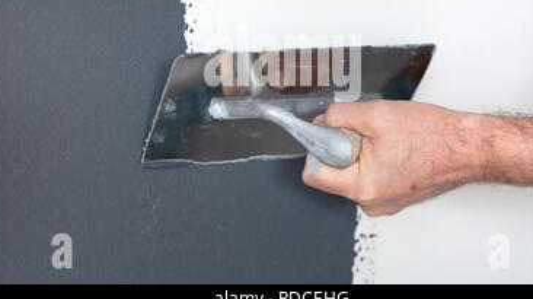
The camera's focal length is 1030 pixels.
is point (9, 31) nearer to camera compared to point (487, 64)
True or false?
True.
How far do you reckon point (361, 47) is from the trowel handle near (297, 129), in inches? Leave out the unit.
6.1
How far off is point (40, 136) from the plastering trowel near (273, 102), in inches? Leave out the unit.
8.6
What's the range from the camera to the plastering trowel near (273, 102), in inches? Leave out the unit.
38.9
